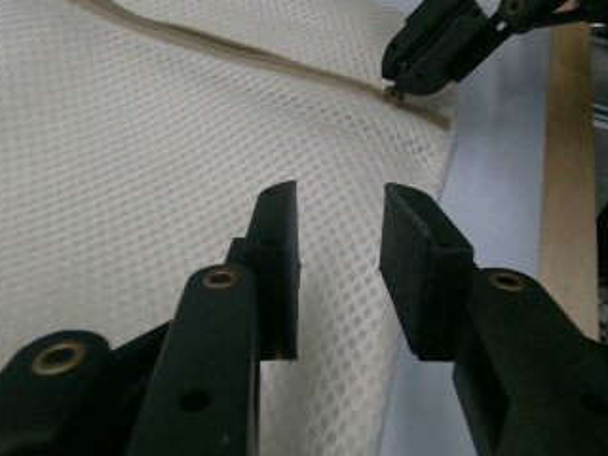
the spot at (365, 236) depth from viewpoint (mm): 142
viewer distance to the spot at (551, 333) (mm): 61
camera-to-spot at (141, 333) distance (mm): 117
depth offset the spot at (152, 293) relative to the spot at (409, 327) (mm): 39
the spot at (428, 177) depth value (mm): 161
